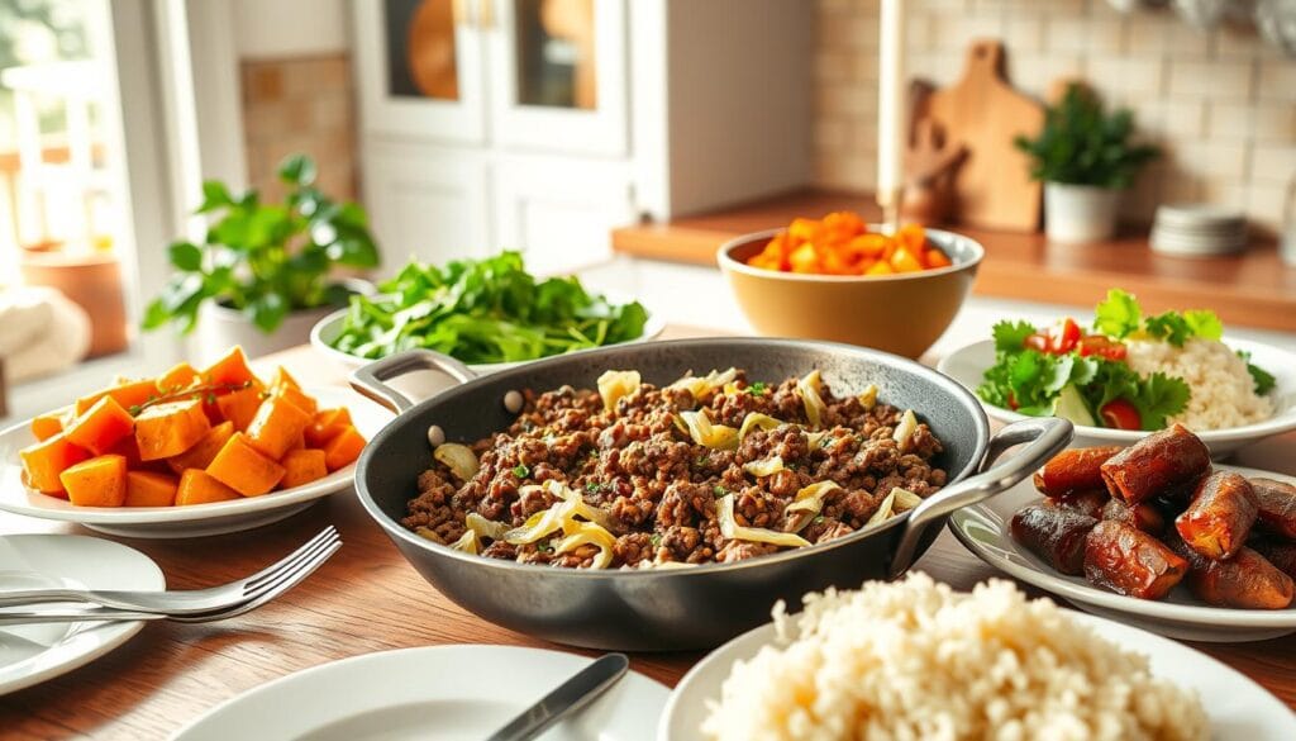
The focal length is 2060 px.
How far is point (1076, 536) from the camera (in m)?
1.044
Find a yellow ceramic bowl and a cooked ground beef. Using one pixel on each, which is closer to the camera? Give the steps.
Yellow ceramic bowl: pixel (854, 297), depth ≈ 133.9 cm
Cooked ground beef: pixel (679, 473), depth ≈ 107.2 cm
Compare the depths: 107.2 < 133.9
Answer: cooked ground beef
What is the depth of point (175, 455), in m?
1.147
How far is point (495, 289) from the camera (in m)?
1.409
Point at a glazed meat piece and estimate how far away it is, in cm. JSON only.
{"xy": [1156, 465], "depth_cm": 105.0}
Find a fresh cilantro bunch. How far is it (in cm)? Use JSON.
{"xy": [485, 314], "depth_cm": 139.6}
